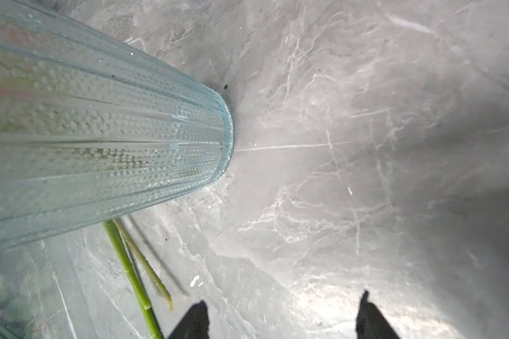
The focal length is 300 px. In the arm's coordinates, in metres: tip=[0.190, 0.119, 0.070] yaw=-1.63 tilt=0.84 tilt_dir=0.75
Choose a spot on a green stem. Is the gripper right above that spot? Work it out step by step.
Green stem: at (112, 230)
Spot straight below the gripper: (359, 267)
Error right in the image ≈ -0.235 m
Error up in the image ≈ -0.009 m (as if seen from straight overhead; perspective puts the point's pixel above the landing spot)
Image right, in the arm's axes = (cos(yaw), sin(yaw)) = (cos(-1.63), sin(-1.63)) = (-0.059, -0.998)
Image up, in the arm's axes = (-sin(yaw), cos(yaw)) = (0.998, -0.059)
Move = error right × image right + error up × image up = -0.235 × (-0.059, -0.998) + (-0.009) × (0.998, -0.059) = (0.005, 0.235) m
New position = tip + move = (0.190, 0.119) + (0.005, 0.235) = (0.195, 0.354) m
Length of the move = √(0.005² + 0.235²) = 0.235 m
Lined up (within 0.02 m)? 0.235 ≥ 0.02, so no
